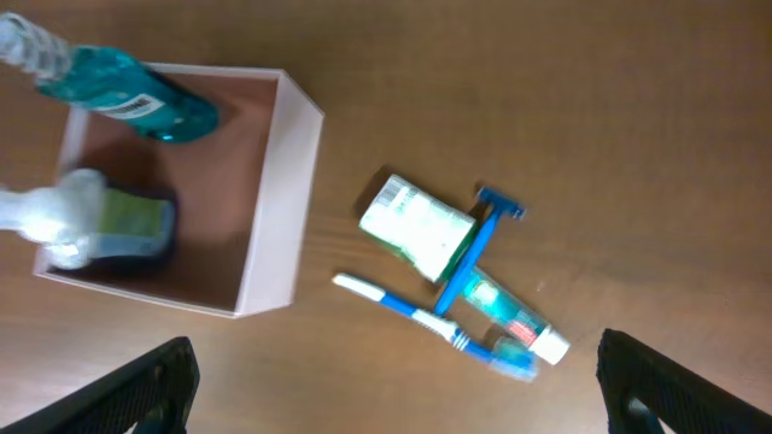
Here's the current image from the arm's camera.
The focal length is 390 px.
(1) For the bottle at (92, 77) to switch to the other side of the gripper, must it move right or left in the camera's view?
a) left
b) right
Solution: b
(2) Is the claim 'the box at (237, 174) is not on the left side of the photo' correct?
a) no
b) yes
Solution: a
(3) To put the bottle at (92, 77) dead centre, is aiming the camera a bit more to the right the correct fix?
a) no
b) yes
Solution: a
